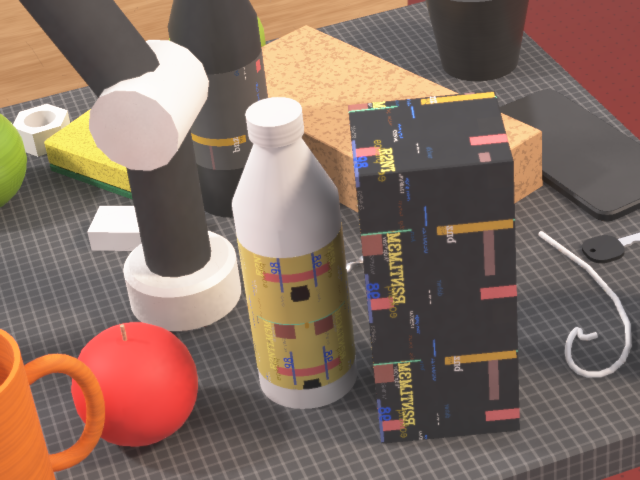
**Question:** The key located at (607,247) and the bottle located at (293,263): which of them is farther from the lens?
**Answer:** The key

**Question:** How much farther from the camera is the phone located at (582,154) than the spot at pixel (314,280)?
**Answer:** 22.8cm

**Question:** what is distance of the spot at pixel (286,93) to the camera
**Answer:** 107.8cm

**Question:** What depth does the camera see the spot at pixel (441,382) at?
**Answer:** 81.3cm

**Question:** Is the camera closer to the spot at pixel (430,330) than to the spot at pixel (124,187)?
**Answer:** Yes

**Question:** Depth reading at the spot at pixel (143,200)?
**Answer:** 89.8cm

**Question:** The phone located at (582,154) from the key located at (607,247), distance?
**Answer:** 10.5cm

